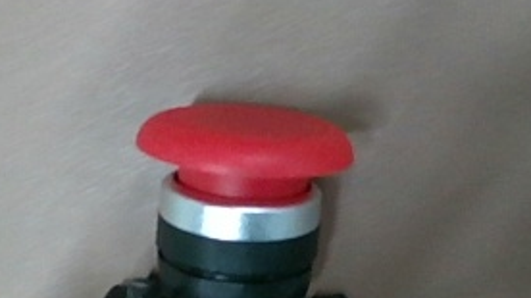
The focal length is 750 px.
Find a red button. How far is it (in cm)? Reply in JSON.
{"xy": [239, 152], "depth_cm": 12.4}
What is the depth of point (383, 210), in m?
0.153
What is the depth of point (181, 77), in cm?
15.7
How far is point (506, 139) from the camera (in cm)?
15.0
